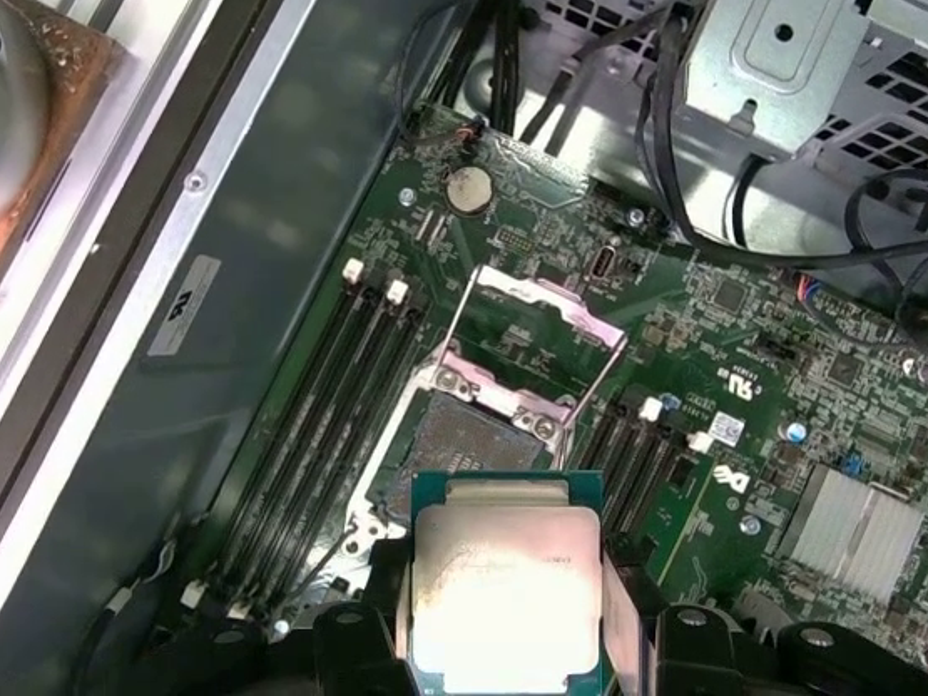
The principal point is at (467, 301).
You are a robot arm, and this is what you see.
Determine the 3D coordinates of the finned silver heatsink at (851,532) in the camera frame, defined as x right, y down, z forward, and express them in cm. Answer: (15.8, 9.5, 27.0)
